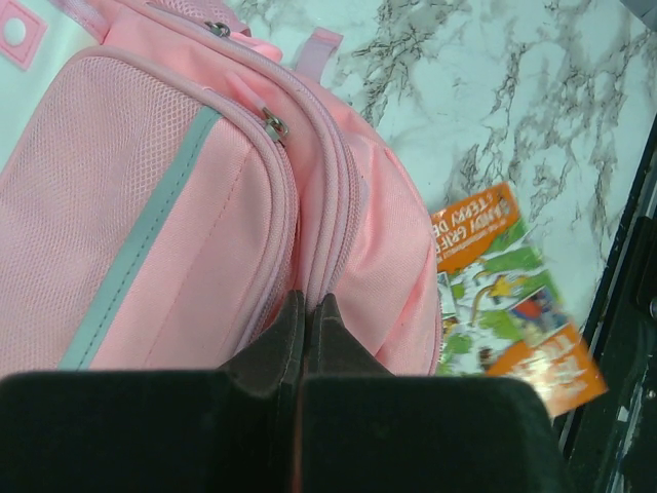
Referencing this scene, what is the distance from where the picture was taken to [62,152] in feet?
0.533

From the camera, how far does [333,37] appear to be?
0.375 meters

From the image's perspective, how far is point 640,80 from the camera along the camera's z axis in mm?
502

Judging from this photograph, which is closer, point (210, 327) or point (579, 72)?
point (210, 327)

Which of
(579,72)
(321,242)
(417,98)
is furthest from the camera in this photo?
(579,72)

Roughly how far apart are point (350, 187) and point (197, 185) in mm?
59

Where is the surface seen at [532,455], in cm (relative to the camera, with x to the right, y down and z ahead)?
(1.5, 1.5, 3.0)

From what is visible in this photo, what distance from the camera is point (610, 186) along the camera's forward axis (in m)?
0.469

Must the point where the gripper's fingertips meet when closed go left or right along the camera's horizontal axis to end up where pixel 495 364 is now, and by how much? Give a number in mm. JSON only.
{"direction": "right", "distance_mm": 146}

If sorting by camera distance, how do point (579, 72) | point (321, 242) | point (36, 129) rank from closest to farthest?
point (321, 242)
point (36, 129)
point (579, 72)

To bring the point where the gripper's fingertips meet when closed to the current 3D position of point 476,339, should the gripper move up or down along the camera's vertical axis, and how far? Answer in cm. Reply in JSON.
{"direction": "down", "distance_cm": 5.6}

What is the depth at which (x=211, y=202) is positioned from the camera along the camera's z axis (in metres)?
0.154

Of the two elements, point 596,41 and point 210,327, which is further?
point 596,41

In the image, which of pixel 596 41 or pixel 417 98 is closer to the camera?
pixel 417 98

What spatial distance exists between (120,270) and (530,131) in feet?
1.423

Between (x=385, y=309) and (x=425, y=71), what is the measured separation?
0.330 meters

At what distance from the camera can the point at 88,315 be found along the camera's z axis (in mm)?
162

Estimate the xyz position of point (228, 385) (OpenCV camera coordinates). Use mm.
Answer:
(-10, 13, 39)

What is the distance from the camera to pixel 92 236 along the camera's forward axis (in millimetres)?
163

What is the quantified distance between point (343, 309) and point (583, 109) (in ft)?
1.543

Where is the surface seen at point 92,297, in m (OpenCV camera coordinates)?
(-0.097, 0.019, 0.163)

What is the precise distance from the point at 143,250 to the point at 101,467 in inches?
5.62

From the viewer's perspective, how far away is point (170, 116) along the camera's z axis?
0.154 meters

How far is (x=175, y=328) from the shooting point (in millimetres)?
160

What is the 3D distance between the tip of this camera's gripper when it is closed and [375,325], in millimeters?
26

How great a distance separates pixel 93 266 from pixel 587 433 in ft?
1.609

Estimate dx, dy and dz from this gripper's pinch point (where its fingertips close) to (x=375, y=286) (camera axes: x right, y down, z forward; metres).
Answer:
(0.023, -0.006, 0.003)
